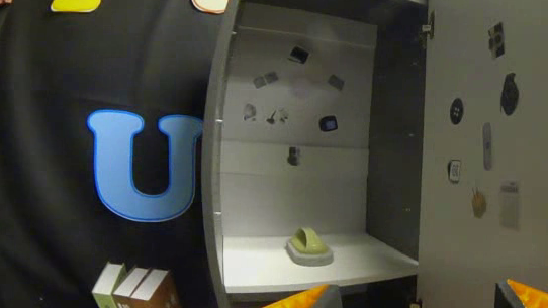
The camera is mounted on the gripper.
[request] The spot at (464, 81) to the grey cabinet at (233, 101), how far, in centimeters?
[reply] The spot at (464, 81) and the grey cabinet at (233, 101) sit about 51.7 centimeters from each other.
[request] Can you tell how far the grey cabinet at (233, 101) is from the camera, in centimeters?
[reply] The range from the camera to the grey cabinet at (233, 101) is 75.3 centimeters.
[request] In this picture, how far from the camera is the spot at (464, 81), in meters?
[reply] The distance from the camera to the spot at (464, 81) is 0.389 meters.
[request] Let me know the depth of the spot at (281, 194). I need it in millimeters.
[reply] The spot at (281, 194) is at a depth of 766 millimeters.
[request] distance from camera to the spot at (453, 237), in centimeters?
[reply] The spot at (453, 237) lies at roughly 40.1 centimeters from the camera.
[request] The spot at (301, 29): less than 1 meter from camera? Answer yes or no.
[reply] yes
